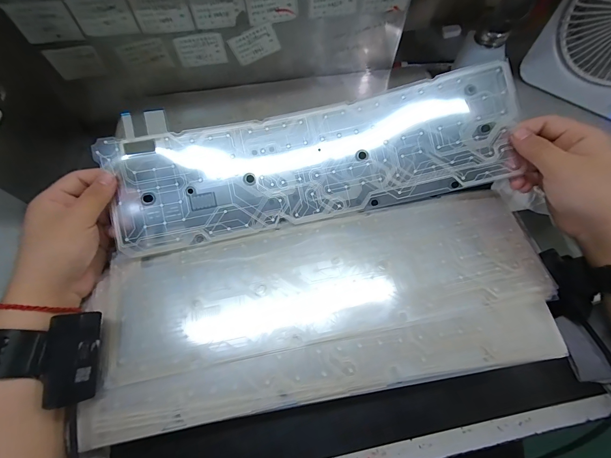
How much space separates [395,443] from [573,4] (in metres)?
0.576

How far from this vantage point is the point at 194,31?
1.147 feet

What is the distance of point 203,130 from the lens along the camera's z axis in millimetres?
318

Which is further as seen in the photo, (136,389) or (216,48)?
(216,48)

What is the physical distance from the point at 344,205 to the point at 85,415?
302 mm

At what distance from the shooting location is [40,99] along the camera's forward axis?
1.216 feet

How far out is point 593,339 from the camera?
0.979 ft

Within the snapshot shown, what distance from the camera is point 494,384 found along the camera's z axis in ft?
0.943

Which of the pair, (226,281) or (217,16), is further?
(217,16)

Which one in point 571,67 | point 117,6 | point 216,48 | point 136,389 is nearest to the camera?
point 136,389

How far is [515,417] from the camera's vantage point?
276 millimetres

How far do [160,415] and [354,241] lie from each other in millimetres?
236

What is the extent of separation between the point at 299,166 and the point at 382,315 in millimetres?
177

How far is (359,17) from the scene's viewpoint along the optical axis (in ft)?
1.205

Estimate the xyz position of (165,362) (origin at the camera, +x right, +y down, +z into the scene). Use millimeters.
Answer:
(-125, 119, 261)

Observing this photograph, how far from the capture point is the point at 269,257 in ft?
0.998

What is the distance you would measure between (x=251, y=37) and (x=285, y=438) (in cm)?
44.9

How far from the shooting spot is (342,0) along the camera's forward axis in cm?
34.7

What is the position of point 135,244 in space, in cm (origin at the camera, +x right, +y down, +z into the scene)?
(-17.2, 1.6, 29.6)

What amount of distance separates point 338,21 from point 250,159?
0.218 metres

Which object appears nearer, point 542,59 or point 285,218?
point 285,218

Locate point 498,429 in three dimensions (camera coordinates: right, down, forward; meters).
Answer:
(0.180, 0.187, 0.273)

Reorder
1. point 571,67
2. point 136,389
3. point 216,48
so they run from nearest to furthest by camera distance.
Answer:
point 136,389 → point 216,48 → point 571,67
